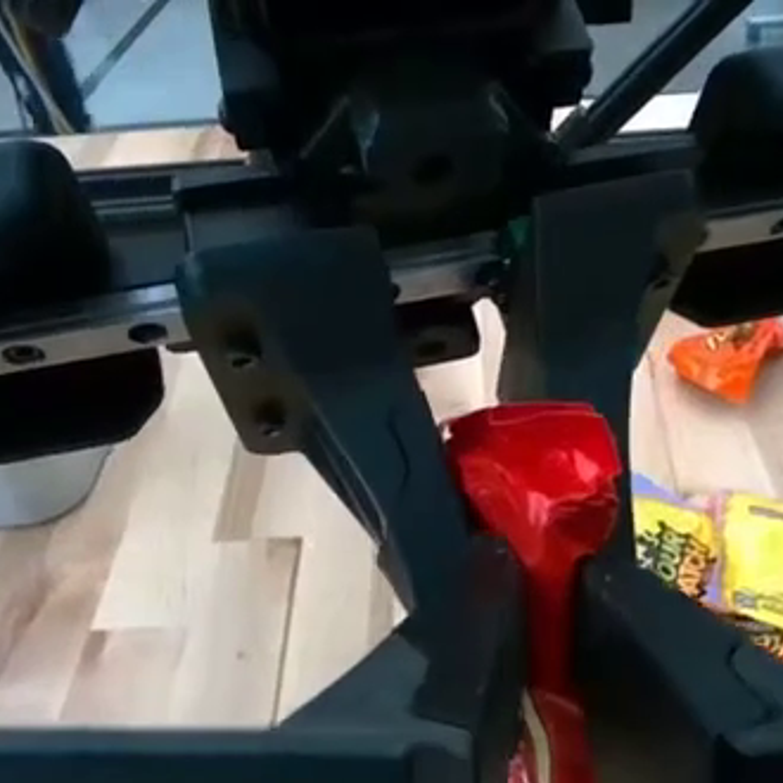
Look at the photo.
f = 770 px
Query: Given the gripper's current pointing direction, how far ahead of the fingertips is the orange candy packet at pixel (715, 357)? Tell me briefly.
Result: 29.2 centimeters in the pointing direction.
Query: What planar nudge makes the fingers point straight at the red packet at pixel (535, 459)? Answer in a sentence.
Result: Shift 0.2 centimeters left and 1.7 centimeters up.
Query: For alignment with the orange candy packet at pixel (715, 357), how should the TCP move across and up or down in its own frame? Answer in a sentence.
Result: You'd move 11.2 centimeters right and 4.3 centimeters down.
